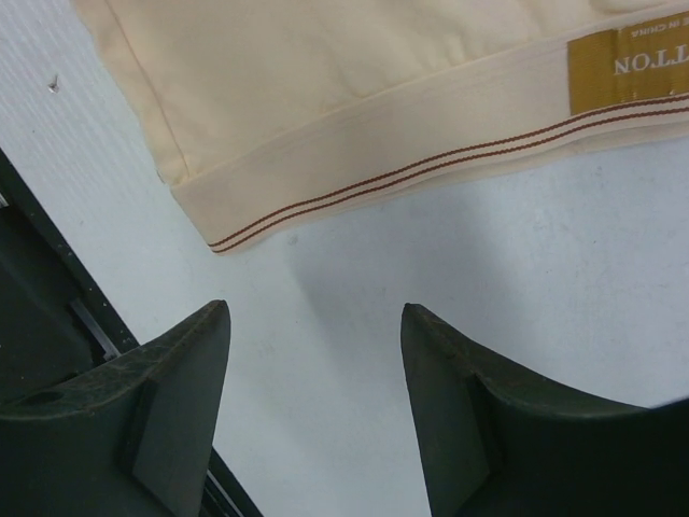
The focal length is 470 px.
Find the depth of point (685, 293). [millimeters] 185 millimeters
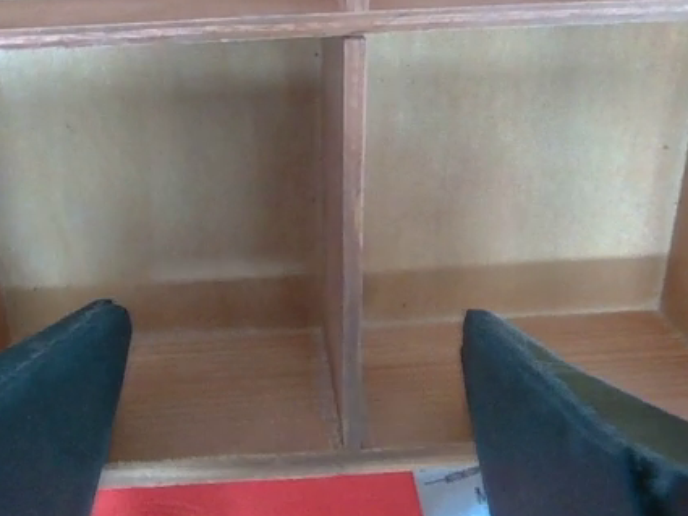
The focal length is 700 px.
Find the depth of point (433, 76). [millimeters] 153 millimeters
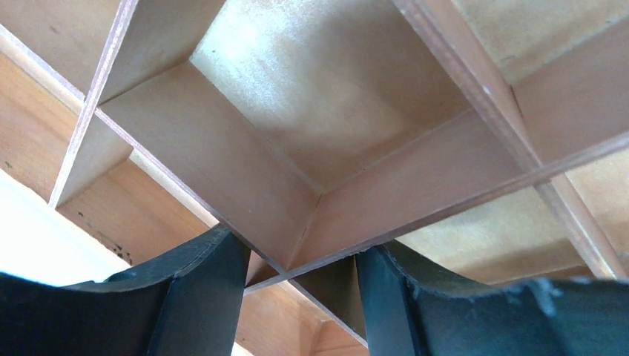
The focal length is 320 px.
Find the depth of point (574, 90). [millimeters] 79 millimeters
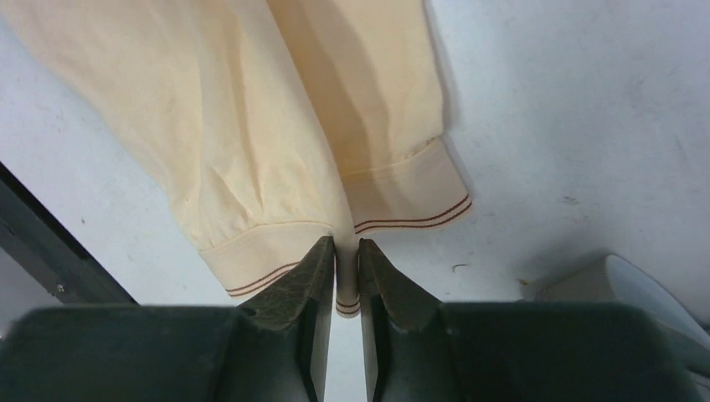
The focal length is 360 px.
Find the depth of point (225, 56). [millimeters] 152 millimeters
